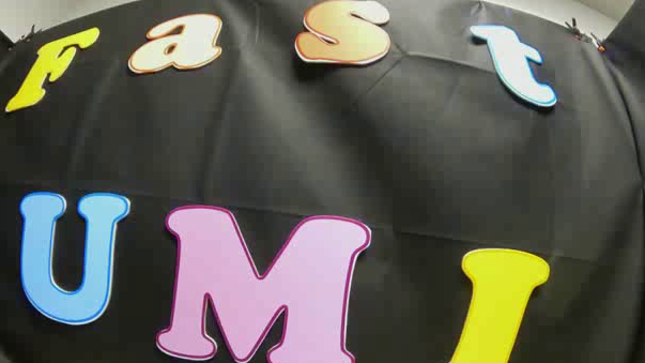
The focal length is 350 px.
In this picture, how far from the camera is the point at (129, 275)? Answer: 53.8 cm
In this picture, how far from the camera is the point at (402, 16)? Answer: 69.8 cm
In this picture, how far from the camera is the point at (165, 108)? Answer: 64.3 cm
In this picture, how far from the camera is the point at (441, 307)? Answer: 50.8 cm
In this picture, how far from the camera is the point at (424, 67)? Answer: 64.3 cm
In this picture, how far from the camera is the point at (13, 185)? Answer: 57.9 cm
